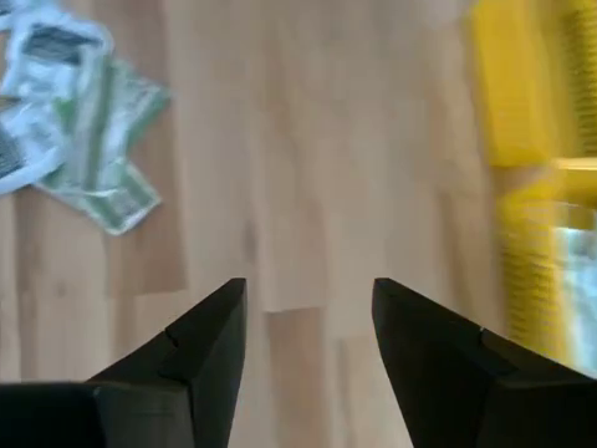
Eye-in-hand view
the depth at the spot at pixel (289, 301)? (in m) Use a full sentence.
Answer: Relative to the camera, the spot at pixel (289, 301) sits at a depth of 0.250 m.
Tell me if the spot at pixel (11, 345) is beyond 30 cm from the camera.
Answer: No
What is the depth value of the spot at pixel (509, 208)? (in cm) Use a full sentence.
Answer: The spot at pixel (509, 208) lies at roughly 29.0 cm from the camera.
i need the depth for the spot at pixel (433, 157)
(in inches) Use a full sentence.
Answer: From the viewpoint of this photo, the spot at pixel (433, 157) is 11.6 in away.
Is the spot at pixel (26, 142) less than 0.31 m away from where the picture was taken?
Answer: Yes
